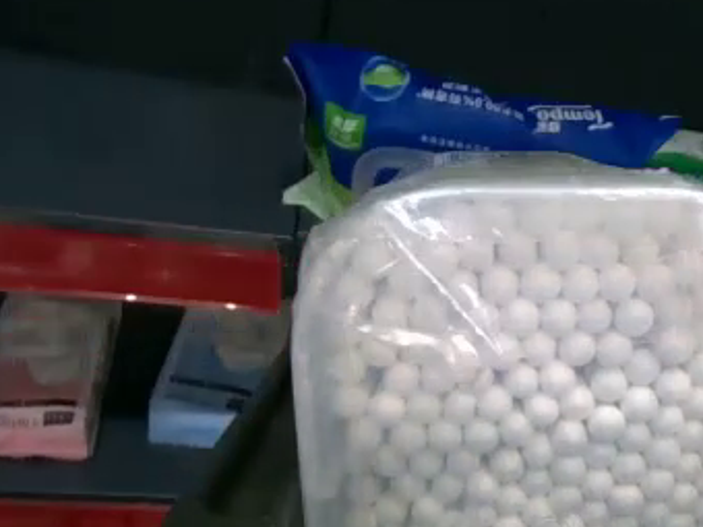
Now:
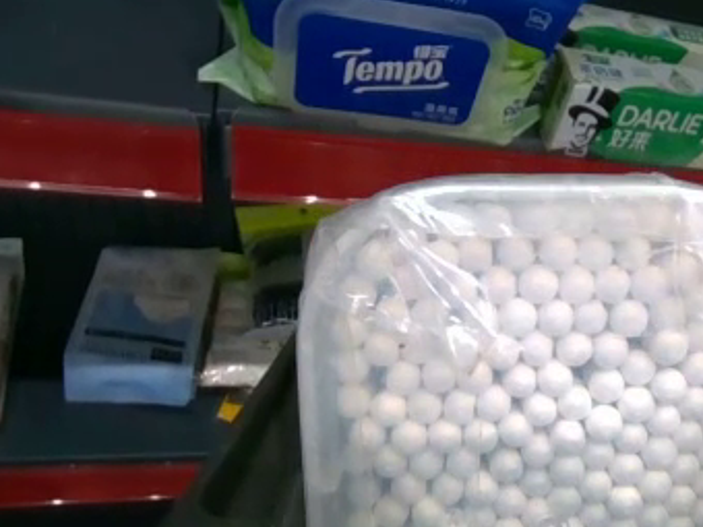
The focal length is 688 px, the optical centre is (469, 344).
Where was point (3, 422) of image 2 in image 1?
[93, 460]
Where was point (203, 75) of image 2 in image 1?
[287, 197]
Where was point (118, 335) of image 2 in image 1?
[199, 384]
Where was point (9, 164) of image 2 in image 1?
[109, 276]
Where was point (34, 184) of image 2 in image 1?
[130, 296]
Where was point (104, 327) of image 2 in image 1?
[187, 375]
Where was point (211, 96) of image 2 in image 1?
[294, 221]
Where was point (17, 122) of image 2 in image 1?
[122, 245]
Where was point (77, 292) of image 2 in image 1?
[165, 336]
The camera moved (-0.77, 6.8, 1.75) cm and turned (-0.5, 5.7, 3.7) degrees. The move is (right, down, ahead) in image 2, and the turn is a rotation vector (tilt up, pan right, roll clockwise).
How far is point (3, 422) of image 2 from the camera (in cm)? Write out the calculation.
In image 1: (93, 460)
Lens distortion: small
With the camera's turn undone = (93, 460) rotated by (0.5, -5.7, -3.7) degrees = (8, 489)
Disparity in y = 489 - 422 = 67 px
Pixels from centre = 489 - 344 = 145 px
Depth = (focal length * move down - pixels from centre * move ahead) / disparity = (688 * 6.8 - 145 * 1.75) / 67 = (4678.4 - 253.75) / 67 = 4424.65 / 67 = 66.0 cm
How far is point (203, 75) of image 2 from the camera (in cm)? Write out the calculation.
In image 1: (287, 197)
Lens distortion: small
With the camera's turn undone = (287, 197) rotated by (0.5, -5.7, -3.7) degrees = (201, 200)
Disparity in y = 200 - 75 = 125 px
Pixels from centre = 200 - 344 = -144 px
Depth = (focal length * move down - pixels from centre * move ahead) / disparity = (688 * 6.8 - (-144) * 1.75) / 125 = (4678.4 - (-252)) / 125 = 4930.4 / 125 = 39.4 cm
